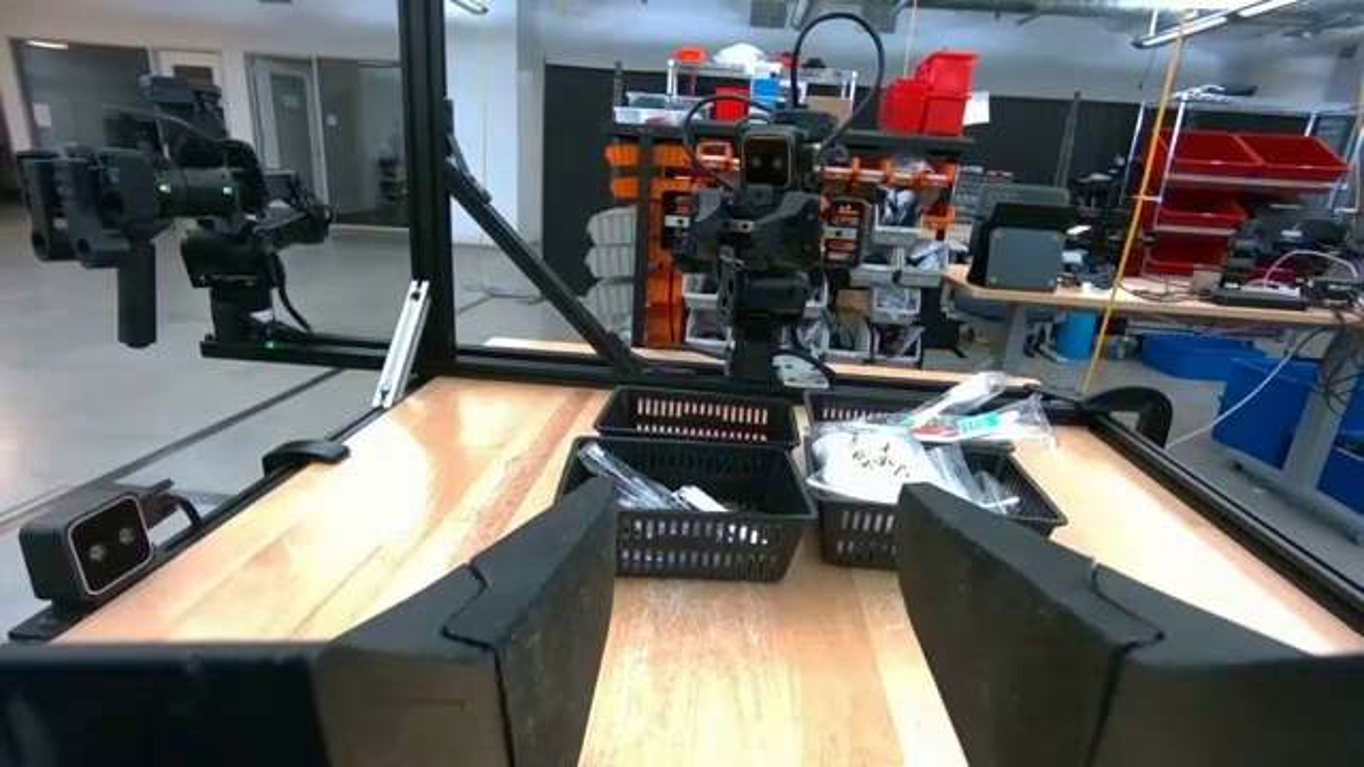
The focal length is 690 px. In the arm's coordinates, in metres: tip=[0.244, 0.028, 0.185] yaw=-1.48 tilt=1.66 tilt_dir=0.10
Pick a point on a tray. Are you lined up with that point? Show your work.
Tray: at (702, 523)
Where the gripper would land, going straight down: below the image
Gap right in the image ≈ 0.005 m
Gap up in the image ≈ 0.267 m
Image right, in the arm's axes = (cos(yaw), sin(yaw)) = (cos(-1.48), sin(-1.48)) = (0.091, -0.996)
Image up, in the arm's axes = (-sin(yaw), cos(yaw)) = (0.996, 0.091)
Move = gap right * image right + gap up * image up = 0.005 * (0.091, -0.996) + 0.267 * (0.996, 0.091) = (0.266, 0.019) m
New position = tip + move = (0.244, 0.028) + (0.266, 0.019) = (0.510, 0.047) m
Length of the move = sqrt(0.266^2 + 0.019^2) = 0.267 m
Lined up (within 0.02 m)? 0.267 >= 0.02, so no
